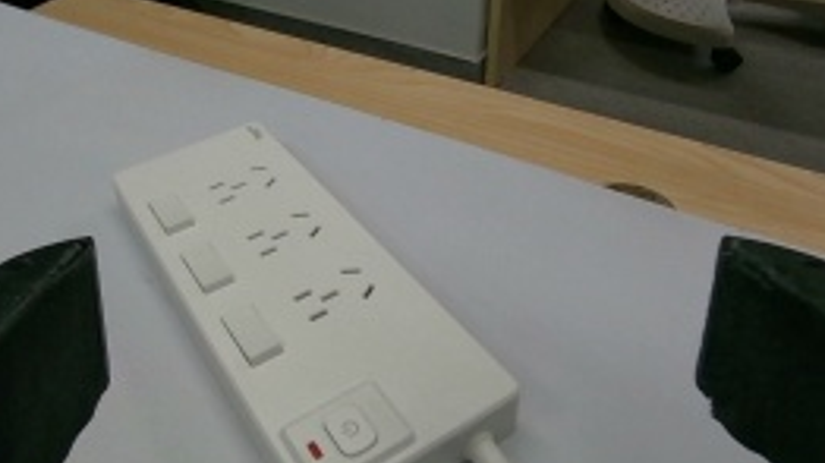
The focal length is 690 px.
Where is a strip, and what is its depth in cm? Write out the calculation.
Pixel: (307, 316)
Edges: (253, 425), (448, 316)
Size in the image = sqrt((448 - 253)^2 + (425 - 316)^2) = 223 px
True size: about 8.4 cm
Distance from the camera = focal length * true size / size in the image = 690 * 8.4 / 223 = 26.0 cm
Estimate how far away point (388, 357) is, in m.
0.25
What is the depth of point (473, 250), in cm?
32.8
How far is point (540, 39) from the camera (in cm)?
179.4
